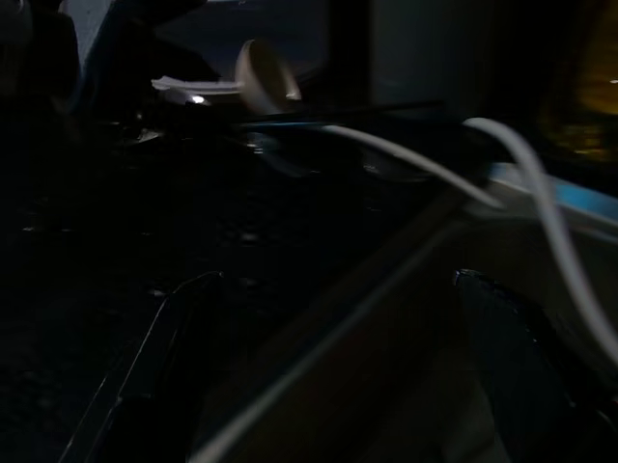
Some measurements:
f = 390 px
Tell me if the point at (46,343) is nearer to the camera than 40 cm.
Yes

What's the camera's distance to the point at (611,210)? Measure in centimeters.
27.7 cm from the camera.

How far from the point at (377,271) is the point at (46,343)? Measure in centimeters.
Looks like 17.4 cm.

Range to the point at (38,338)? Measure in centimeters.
Around 17.7 cm.

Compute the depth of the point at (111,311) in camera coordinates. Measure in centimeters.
The camera is 19.0 cm from the point at (111,311).

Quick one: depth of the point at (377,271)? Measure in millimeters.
That's 238 mm.

